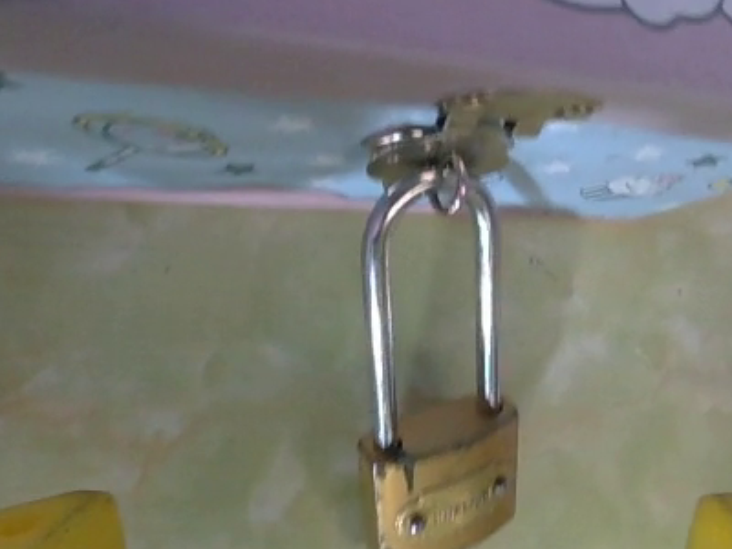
Is the arm lined up on the padlock seen at <436, 489>, give or take 51mm?
Yes.
Is the arm lined up on the cartoon tin seen at <361, 4>, give or take 30mm?
No.
What depth would a depth sensor at the camera report for the cartoon tin seen at <361, 4> in millimetres? Reply in plain English.
I'd estimate 71mm.
